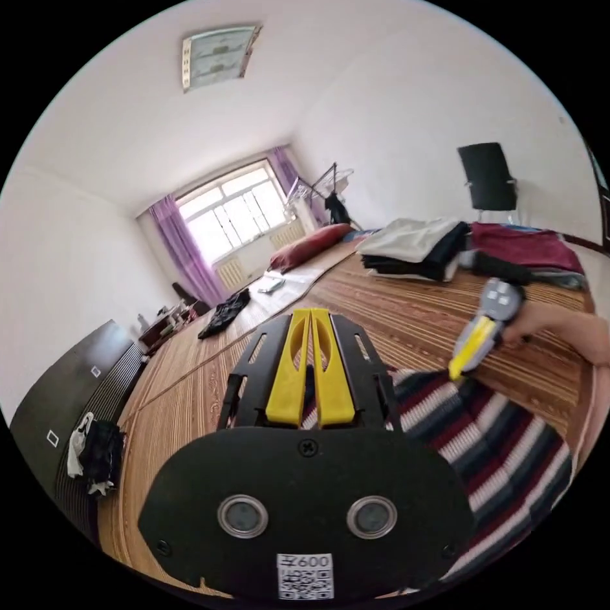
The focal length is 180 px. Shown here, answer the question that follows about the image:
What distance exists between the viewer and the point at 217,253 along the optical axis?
5131 mm

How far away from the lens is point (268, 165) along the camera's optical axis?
486.2cm

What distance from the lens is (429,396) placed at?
1.136 feet

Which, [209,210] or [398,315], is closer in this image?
[398,315]

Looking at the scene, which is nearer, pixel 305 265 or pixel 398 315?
pixel 398 315

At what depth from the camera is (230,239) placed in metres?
5.180

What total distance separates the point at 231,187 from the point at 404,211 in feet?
16.198

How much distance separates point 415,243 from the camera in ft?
2.279

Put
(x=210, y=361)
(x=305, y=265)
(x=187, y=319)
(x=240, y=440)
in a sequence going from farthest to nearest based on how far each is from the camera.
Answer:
(x=187, y=319) → (x=305, y=265) → (x=210, y=361) → (x=240, y=440)

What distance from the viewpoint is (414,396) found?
37.1 centimetres

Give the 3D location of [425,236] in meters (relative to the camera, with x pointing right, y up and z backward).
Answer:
(0.557, 0.319, -0.699)

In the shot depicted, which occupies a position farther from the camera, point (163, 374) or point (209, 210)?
point (209, 210)

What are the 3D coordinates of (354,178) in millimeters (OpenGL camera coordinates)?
(1186, 3030, -3683)

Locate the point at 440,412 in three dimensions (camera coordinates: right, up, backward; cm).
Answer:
(30.9, -24.4, -30.1)

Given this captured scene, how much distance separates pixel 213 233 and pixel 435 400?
6.058 m

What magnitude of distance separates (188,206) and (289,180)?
3.258 meters

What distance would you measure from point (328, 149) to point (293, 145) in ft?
5.725

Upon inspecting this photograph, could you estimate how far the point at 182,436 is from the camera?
569 mm

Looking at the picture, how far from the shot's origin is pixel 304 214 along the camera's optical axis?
4283 millimetres

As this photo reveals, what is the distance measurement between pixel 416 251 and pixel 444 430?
0.657m

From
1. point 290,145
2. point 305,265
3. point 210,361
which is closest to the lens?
point 210,361

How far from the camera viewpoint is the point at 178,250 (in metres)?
4.414

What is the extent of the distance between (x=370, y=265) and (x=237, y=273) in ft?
16.829
